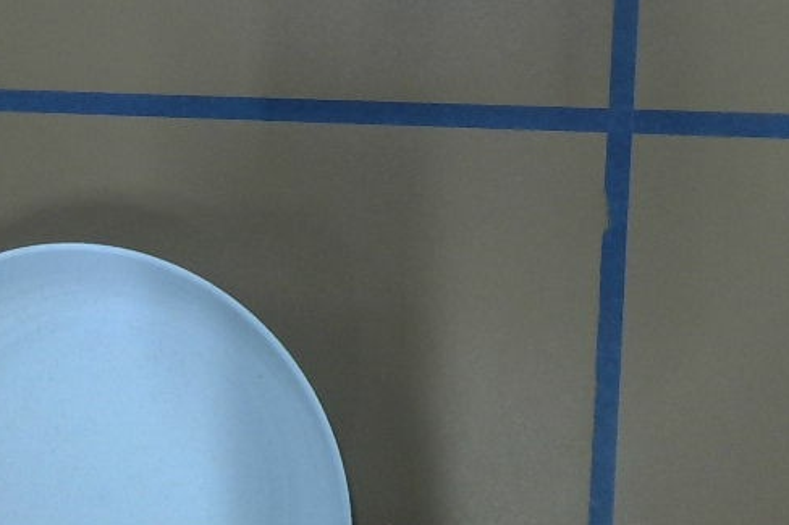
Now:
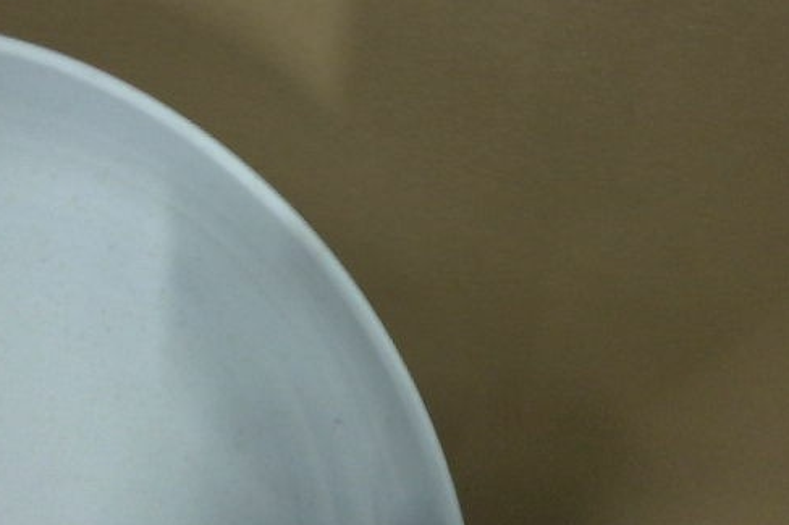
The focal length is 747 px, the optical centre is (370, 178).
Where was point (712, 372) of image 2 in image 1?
[416, 351]
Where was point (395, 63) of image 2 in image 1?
[246, 211]
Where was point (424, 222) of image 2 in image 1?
[268, 288]
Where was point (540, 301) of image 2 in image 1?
[328, 323]
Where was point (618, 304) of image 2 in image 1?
[366, 321]
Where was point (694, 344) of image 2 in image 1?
[405, 338]
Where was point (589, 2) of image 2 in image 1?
[334, 174]
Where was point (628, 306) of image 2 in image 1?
[371, 321]
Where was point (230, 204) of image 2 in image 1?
[166, 287]
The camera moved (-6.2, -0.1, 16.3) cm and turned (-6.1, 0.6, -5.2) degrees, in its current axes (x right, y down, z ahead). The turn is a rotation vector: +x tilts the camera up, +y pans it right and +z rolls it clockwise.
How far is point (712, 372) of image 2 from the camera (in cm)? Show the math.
Match in image 1: (416, 351)
Lens distortion: small
Corrected for the turn = (416, 351) rotated by (6.1, -0.6, 5.2) degrees = (395, 272)
Shift in x = 395 - 712 = -317 px
Pixels from centre = 395 - 370 = 25 px
Depth = (focal length * move right - pixels from centre * move ahead) / shift = (747 * (-6.2) - 25 * 16.3) / (-317) = (-4631.4 - 407.5) / (-317) = -5038.9 / (-317) = 15.9 cm
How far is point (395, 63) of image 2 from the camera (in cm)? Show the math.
Match in image 1: (246, 211)
Lens distortion: small
Corrected for the turn = (246, 211) rotated by (6.1, -0.6, 5.2) degrees = (239, 120)
Shift in x = 239 - 395 = -156 px
Pixels from centre = 239 - 370 = -131 px
Depth = (focal length * move right - pixels from centre * move ahead) / shift = (747 * (-6.2) - (-131) * 16.3) / (-156) = (-4631.4 - (-2135.3)) / (-156) = -2496.1 / (-156) = 16.0 cm
